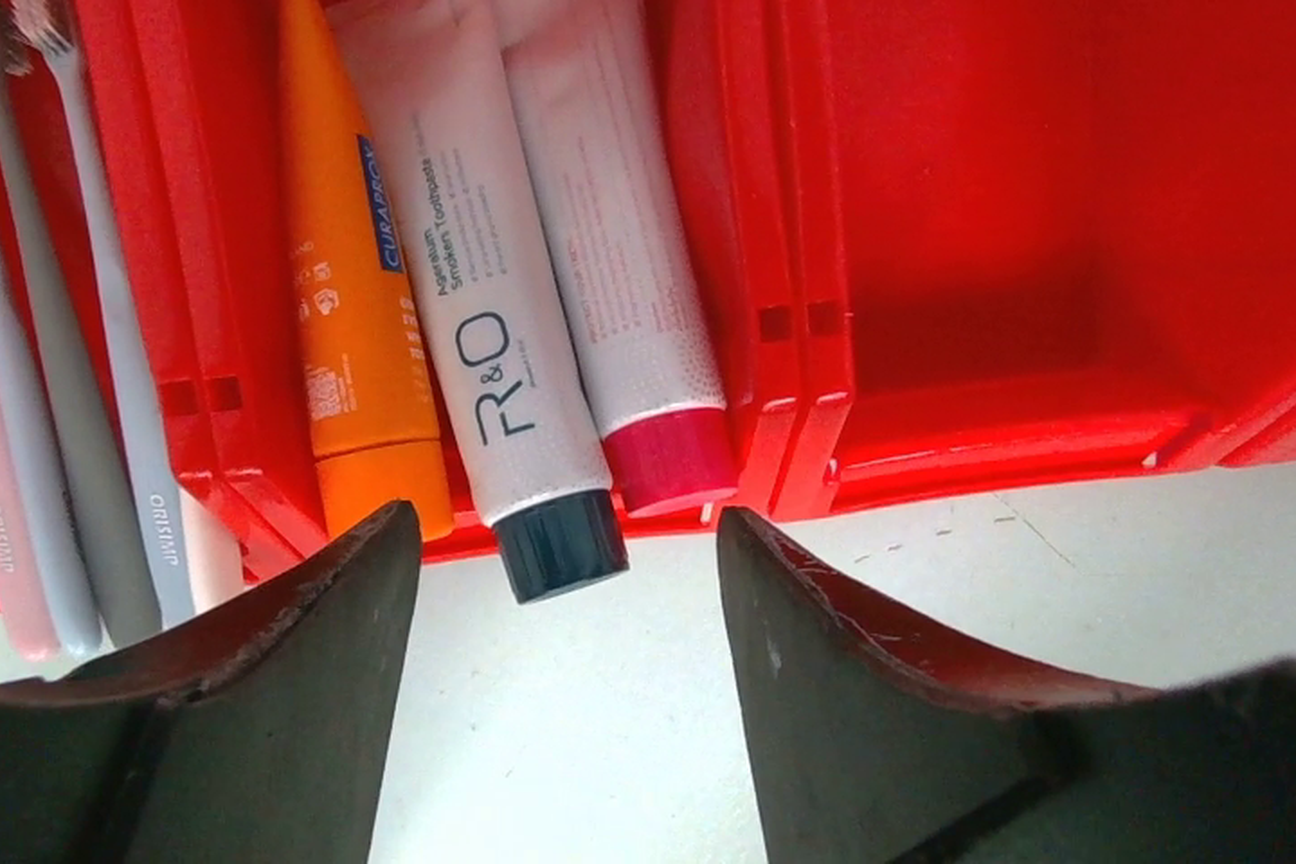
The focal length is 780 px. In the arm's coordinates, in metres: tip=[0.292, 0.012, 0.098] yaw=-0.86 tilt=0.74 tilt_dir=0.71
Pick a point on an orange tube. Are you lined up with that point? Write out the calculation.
Orange tube: pixel (378, 454)
Where the gripper would land if it went straight down: (564, 514)
Offset right in the picture ~ -0.040 m
Offset up in the picture ~ 0.012 m
Picture right, in the arm's axes = (cos(yaw), sin(yaw)) = (cos(-0.86), sin(-0.86)) = (0.652, -0.758)
Picture up, in the arm's axes = (-sin(yaw), cos(yaw)) = (0.758, 0.652)
Move = offset right * picture right + offset up * picture up = -0.040 * (0.652, -0.758) + 0.012 * (0.758, 0.652) = (-0.017, 0.038) m
Target = tip + move = (0.292, 0.012) + (-0.017, 0.038) = (0.275, 0.050) m
Length of the move = sqrt((-0.017)**2 + 0.038**2) = 0.042 m
Lined up (within 0.02 m)? 0.042 >= 0.02, so no
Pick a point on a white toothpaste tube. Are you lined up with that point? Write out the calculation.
White toothpaste tube: pixel (416, 44)
Where the gripper would land if it went straight down: (564, 514)
Offset right in the picture ~ -0.038 m
Offset up in the picture ~ 0.113 m
Picture right, in the arm's axes = (cos(yaw), sin(yaw)) = (cos(-0.86), sin(-0.86)) = (0.652, -0.758)
Picture up, in the arm's axes = (-sin(yaw), cos(yaw)) = (0.758, 0.652)
Move = offset right * picture right + offset up * picture up = -0.038 * (0.652, -0.758) + 0.113 * (0.758, 0.652) = (0.061, 0.102) m
Target = tip + move = (0.292, 0.012) + (0.061, 0.102) = (0.353, 0.114) m
Length of the move = sqrt(0.061**2 + 0.102**2) = 0.119 m
Lined up (within 0.02 m)? 0.119 >= 0.02, so no
